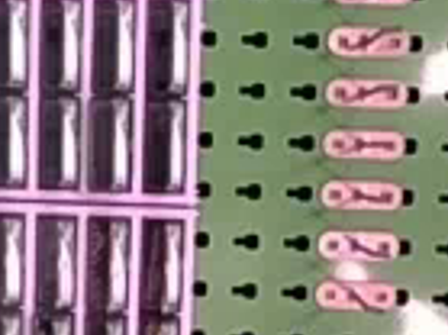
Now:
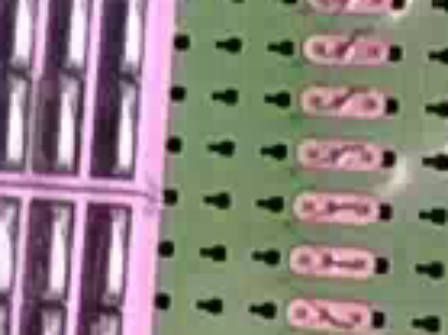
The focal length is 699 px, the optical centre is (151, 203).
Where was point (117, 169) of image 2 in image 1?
[169, 184]
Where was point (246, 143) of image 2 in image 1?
[275, 135]
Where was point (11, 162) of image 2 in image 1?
[66, 182]
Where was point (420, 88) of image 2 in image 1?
[440, 77]
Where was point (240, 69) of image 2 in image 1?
[266, 63]
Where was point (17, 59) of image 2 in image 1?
[67, 81]
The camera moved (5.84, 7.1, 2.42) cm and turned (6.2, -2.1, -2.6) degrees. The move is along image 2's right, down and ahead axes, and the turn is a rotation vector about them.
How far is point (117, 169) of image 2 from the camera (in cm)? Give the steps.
Same point in image 1: (169, 184)
Lens distortion: small
With the camera's turn undone = (169, 184) rotated by (-6.2, 2.1, 2.6) degrees = (194, 261)
Disparity in y = 261 - 169 = 92 px
Pixels from centre = 261 - 203 = 58 px
Depth = (focal length * move down - pixels from centre * move ahead) / disparity = (699 * 7.1 - 58 * 2.42) / 92 = (4962.9 - 140.36) / 92 = 4822.54 / 92 = 52.4 cm
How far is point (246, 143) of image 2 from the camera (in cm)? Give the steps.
Same point in image 1: (275, 135)
Lens distortion: small
With the camera's turn undone = (275, 135) rotated by (-6.2, 2.1, 2.6) degrees = (302, 217)
Disparity in y = 217 - 143 = 74 px
Pixels from centre = 217 - 203 = 14 px
Depth = (focal length * move down - pixels from centre * move ahead) / disparity = (699 * 7.1 - 14 * 2.42) / 74 = (4962.9 - 33.88) / 74 = 4929.02 / 74 = 66.6 cm
